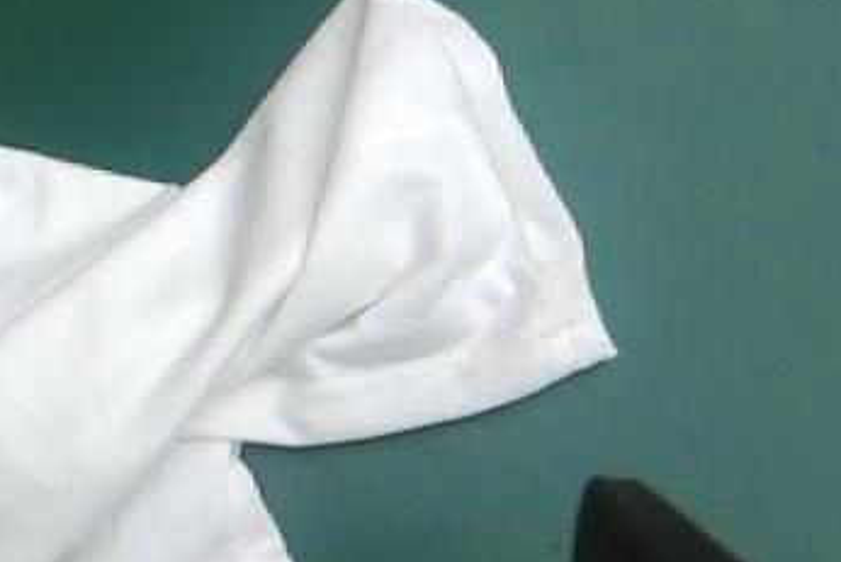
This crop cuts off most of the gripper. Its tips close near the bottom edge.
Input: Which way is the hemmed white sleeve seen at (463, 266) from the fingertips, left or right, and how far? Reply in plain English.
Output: Estimate: 2 inches to the right.
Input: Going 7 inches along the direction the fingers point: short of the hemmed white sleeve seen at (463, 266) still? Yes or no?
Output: yes
